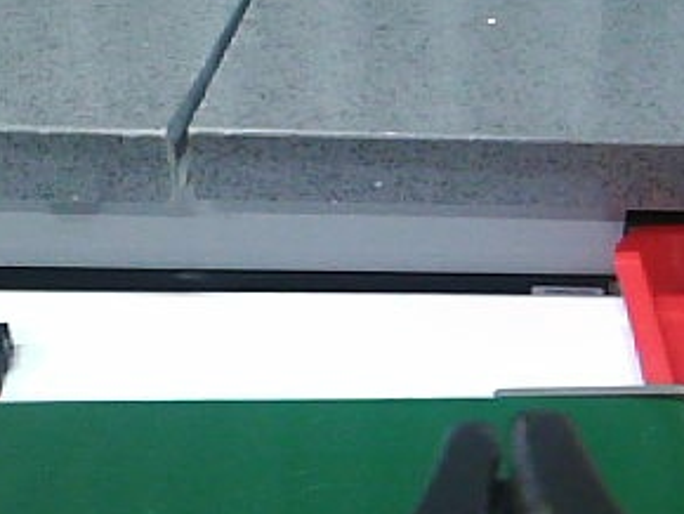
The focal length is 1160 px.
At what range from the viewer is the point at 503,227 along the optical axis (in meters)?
0.60

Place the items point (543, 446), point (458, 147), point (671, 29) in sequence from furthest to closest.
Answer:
1. point (671, 29)
2. point (458, 147)
3. point (543, 446)

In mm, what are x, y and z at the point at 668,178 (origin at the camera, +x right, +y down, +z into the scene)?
(160, -38, 556)

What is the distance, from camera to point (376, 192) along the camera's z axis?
57.5 centimetres

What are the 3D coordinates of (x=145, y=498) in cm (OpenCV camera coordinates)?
(-6.2, 7.7, 39.3)

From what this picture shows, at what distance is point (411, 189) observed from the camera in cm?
57.3

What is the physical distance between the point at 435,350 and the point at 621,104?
0.524 ft

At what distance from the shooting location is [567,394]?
425 mm

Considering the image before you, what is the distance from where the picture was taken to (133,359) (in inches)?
22.44

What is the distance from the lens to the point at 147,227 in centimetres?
61.7

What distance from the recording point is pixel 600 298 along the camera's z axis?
0.60 meters

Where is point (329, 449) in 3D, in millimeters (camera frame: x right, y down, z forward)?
(-4, 66, 408)

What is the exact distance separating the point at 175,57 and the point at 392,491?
1.096 feet

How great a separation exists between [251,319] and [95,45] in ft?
0.60

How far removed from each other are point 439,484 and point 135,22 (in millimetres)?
628

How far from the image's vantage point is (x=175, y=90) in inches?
23.92

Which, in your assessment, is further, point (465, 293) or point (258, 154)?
point (465, 293)

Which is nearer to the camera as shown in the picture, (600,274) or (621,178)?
(621,178)

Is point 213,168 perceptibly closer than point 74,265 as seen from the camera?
Yes

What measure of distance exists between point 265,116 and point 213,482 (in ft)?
0.76

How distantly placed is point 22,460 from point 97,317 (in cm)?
19.5

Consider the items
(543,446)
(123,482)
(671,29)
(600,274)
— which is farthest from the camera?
(671,29)

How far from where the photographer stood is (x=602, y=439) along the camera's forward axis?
0.41 metres
